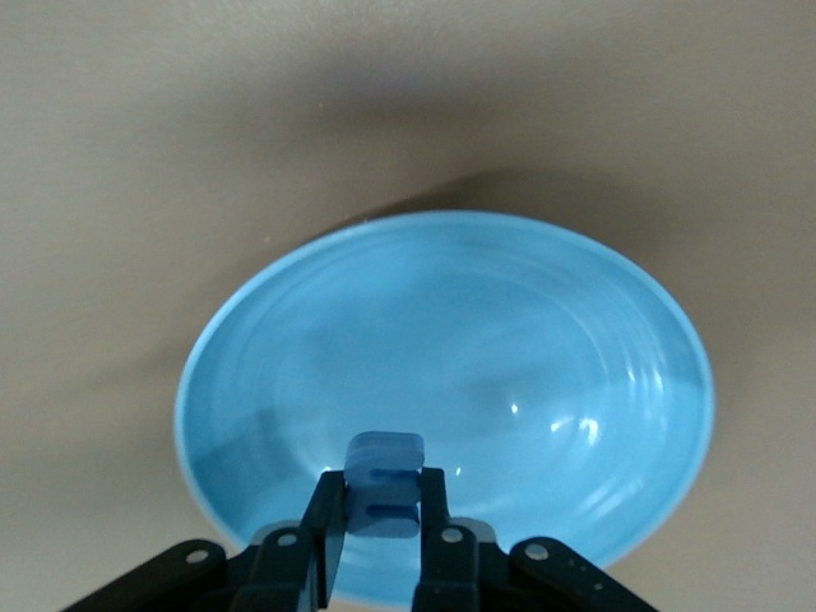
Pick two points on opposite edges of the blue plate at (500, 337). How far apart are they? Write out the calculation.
Real size ≈ 18.2 cm
Opposite edges: (185, 370), (712, 398)
Apparent size = √((712 − 185)² + (398 − 370)²) = 528 px
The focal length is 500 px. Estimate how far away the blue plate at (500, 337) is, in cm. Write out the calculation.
Distance = focal length × real size ÷ apparent size = 500 × 18.2 ÷ 528 = 17.2 cm
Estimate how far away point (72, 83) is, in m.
0.143
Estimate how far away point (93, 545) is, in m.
0.245
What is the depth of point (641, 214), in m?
0.167
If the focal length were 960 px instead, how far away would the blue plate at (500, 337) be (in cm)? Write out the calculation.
Distance = focal length × real size ÷ apparent size = 960 × 18.2 ÷ 528 = 33.1 cm
